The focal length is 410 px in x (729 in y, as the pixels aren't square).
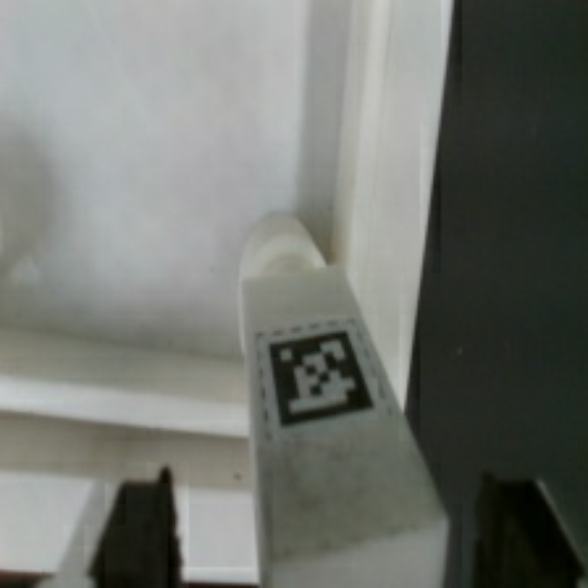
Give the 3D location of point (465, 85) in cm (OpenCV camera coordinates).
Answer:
(6.8, -4.7, 16.9)

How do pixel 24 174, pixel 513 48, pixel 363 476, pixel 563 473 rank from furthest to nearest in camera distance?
pixel 563 473 > pixel 513 48 > pixel 24 174 > pixel 363 476

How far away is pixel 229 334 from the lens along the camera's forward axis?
0.528ft

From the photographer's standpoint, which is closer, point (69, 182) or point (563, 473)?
point (69, 182)

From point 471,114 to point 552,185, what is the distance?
45 millimetres

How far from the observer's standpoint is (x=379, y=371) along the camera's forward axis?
0.10 meters

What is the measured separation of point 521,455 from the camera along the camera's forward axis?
20.1 cm

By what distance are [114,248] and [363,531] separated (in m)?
0.11

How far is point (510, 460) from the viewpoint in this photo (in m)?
0.20

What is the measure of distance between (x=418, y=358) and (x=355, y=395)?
0.328 feet

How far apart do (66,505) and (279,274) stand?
79mm

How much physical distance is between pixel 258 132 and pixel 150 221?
0.04 m

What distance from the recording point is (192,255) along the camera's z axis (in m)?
0.15

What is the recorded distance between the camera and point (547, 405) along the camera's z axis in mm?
200

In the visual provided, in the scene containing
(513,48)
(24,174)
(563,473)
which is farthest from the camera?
(563,473)

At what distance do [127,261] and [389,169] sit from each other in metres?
0.09

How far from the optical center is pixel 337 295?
0.12 m

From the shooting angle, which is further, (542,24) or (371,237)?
(542,24)

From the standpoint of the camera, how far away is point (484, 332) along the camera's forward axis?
187 millimetres

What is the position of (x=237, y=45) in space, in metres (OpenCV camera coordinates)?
(-0.022, -0.049, 0.148)

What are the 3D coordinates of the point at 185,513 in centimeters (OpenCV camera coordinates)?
(-3.8, 4.3, 14.1)

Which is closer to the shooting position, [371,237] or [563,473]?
[371,237]

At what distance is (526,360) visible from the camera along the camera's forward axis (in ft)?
0.64
